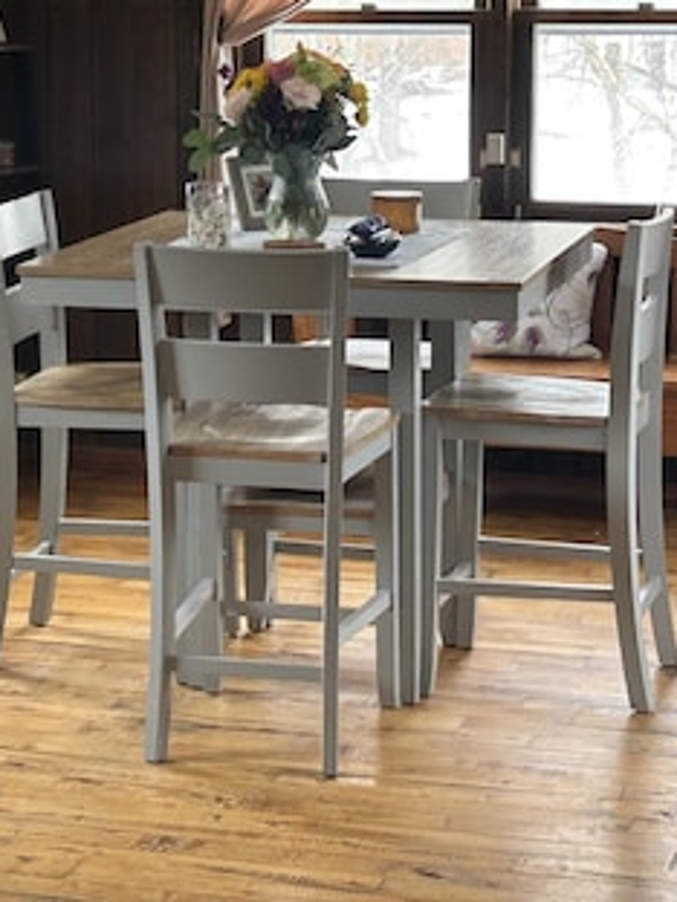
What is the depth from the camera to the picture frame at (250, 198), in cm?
546.9
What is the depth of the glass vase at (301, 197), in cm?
504.7
